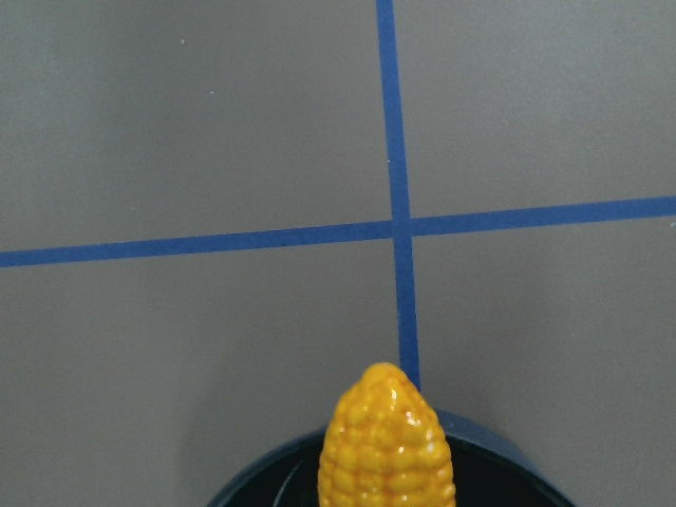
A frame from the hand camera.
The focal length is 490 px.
> how far is it pixel (251,344) to pixel (377,312)
(Unit: cm) Reply in plain English.
The distance is about 7.5 cm.
> Distance of pixel (377,312) from the lens, in cm? Reply in plain English.
It's about 26.6 cm away.
> For this image, determine the depth of pixel (474,224). (Unit: cm) Reply in plain English.
It's 26.3 cm away.
